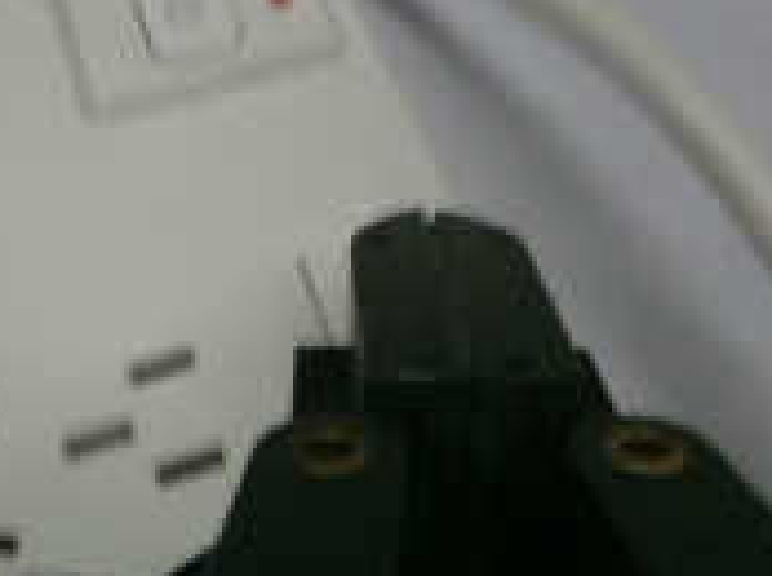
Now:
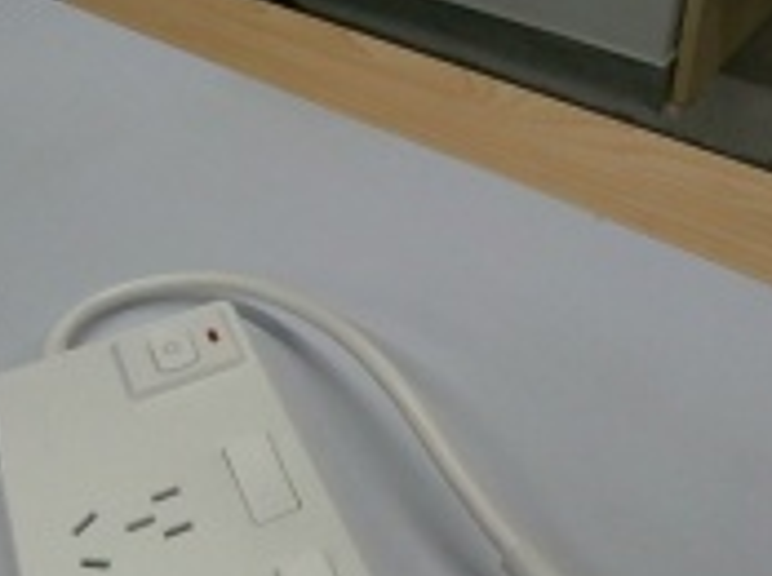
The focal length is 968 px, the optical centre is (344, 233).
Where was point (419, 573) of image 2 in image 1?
hidden
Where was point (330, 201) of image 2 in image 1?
out of view
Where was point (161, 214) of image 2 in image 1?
out of view
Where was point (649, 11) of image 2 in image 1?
out of view
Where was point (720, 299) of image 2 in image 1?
out of view
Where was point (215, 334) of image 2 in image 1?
out of view
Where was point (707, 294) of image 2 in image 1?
out of view
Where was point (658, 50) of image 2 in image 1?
out of view
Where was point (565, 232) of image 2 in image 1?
out of view
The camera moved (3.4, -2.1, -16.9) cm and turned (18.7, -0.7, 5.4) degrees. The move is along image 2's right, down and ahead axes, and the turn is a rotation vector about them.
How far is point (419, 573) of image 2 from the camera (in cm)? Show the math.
Match in image 1: hidden, so can't triangulate
Estimated depth ~ 27.5 cm
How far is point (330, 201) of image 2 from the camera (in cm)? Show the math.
Match in image 1: out of view, so can't triangulate
Estimated depth ~ 41.1 cm
